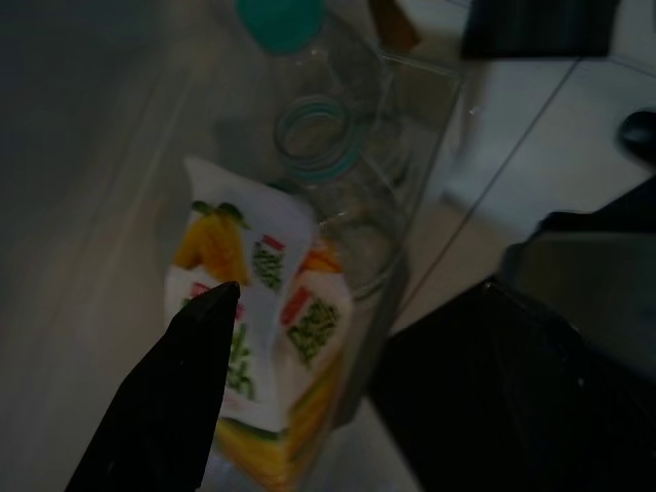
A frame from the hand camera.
Of the point at (474, 171) and the point at (499, 302), the more remote from the camera is the point at (474, 171).
Along the camera's viewing axis, the point at (533, 461) is 3.0 in out.
The point at (504, 122) appears at a camera distance of 25.3 in.
A straight line from the point at (474, 171) to the point at (515, 364) would be 23.8 in long.
